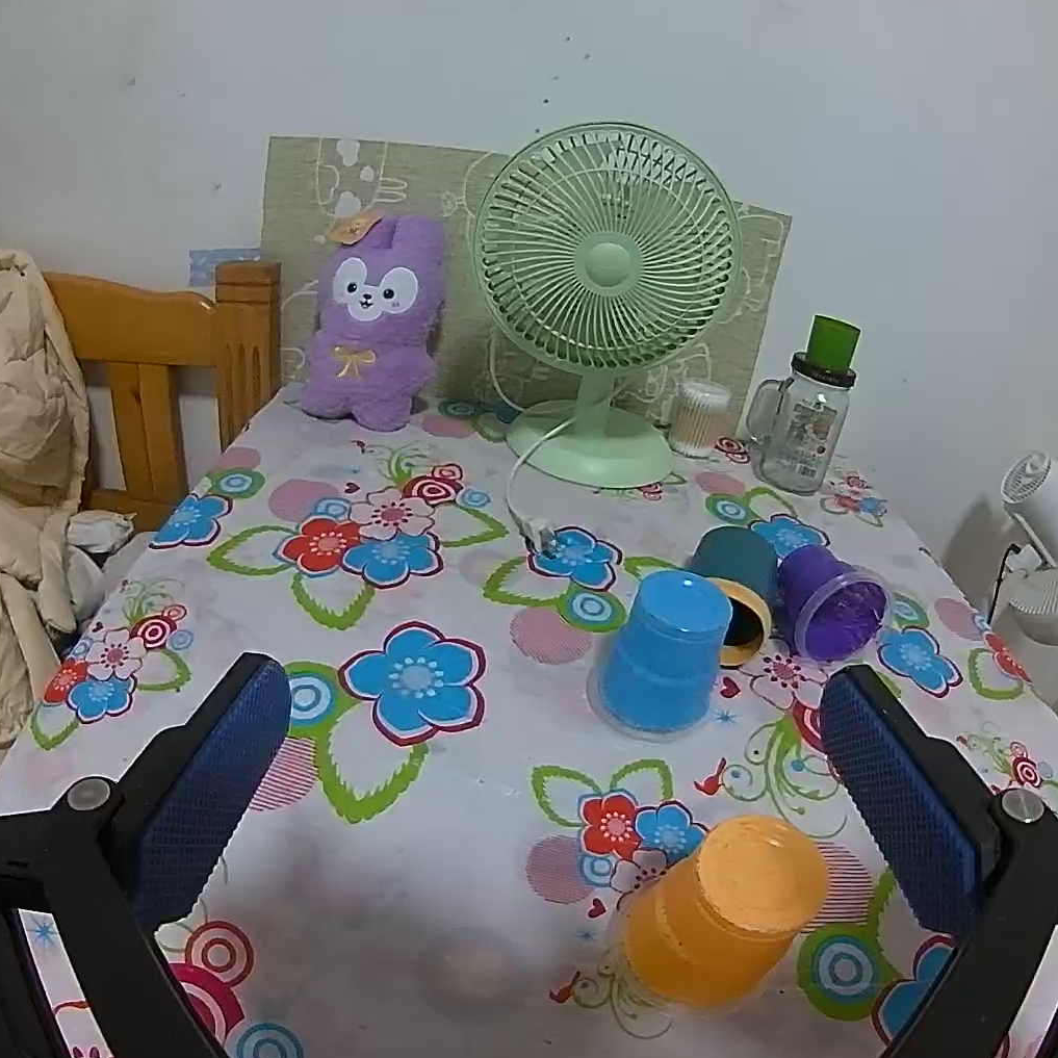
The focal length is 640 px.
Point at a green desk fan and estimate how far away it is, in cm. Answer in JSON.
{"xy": [603, 235], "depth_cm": 46.5}
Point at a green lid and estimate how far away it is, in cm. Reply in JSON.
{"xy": [834, 338], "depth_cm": 60.1}
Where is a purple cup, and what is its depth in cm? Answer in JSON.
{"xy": [817, 605], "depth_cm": 39.0}
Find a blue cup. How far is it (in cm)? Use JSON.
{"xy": [655, 676], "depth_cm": 32.4}
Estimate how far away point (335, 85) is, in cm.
56.9
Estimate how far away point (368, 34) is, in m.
0.545
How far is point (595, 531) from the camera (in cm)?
53.4
